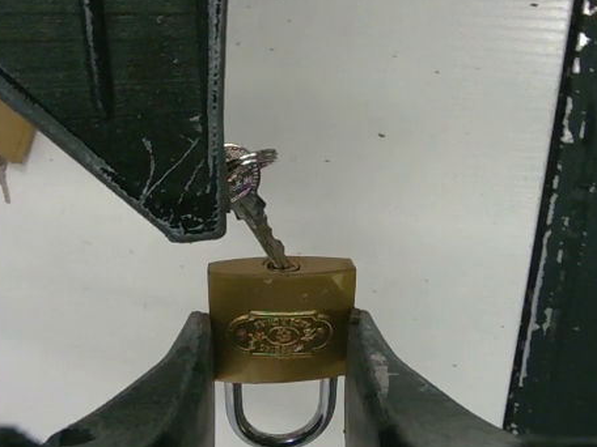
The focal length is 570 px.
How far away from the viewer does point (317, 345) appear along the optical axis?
0.463 feet

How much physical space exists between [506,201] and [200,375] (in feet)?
0.882

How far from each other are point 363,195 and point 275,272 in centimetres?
23.1

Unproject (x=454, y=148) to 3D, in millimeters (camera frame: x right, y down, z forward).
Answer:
(92, -44, 335)

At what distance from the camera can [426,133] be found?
340 mm

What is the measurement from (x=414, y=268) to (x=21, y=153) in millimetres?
328

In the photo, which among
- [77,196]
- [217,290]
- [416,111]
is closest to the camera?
[217,290]

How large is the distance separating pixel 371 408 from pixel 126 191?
0.067m

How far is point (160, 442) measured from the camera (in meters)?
0.067

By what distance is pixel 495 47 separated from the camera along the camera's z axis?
31.9 centimetres

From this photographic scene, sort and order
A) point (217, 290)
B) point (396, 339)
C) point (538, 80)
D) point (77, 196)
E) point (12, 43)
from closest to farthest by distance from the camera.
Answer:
point (12, 43) → point (217, 290) → point (538, 80) → point (396, 339) → point (77, 196)

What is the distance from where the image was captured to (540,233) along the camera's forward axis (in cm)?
32.2

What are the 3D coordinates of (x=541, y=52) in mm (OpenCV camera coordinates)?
(131, -92, 310)

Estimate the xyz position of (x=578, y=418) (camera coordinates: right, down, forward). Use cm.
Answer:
(16.3, 11.4, 32.5)

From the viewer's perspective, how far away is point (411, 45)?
0.336m

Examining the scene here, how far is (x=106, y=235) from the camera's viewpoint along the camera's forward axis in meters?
0.444

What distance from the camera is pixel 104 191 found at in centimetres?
43.9

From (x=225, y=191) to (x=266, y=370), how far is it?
0.048 meters

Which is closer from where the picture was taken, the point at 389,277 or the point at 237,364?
the point at 237,364

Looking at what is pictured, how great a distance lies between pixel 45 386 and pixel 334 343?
1.446 feet

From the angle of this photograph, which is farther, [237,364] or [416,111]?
[416,111]

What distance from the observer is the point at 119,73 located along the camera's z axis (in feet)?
0.356

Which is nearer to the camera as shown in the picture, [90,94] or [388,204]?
[90,94]
